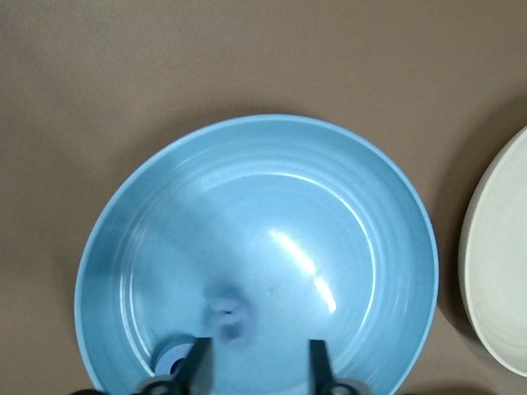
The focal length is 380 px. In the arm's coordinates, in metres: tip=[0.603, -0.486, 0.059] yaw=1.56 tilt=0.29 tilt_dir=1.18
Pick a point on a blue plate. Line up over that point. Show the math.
Blue plate: at (268, 233)
Going straight down, the gripper lands at: (238, 314)
Error right in the picture ≈ 0.019 m
Error up in the picture ≈ 0.047 m
Picture right, in the arm's axes = (cos(yaw), sin(yaw)) = (cos(1.56), sin(1.56)) = (0.011, 1.000)
Picture up, in the arm's axes = (-sin(yaw), cos(yaw)) = (-1.000, 0.011)
Move = error right * picture right + error up * picture up = 0.019 * (0.011, 1.000) + 0.047 * (-1.000, 0.011) = (-0.047, 0.020) m
New position = tip + move = (0.603, -0.486) + (-0.047, 0.020) = (0.556, -0.466) m
Distance to move = sqrt((-0.047)^2 + 0.020^2) = 0.051 m
Lined up already (within 0.02 m)? 0.051 >= 0.02, so no
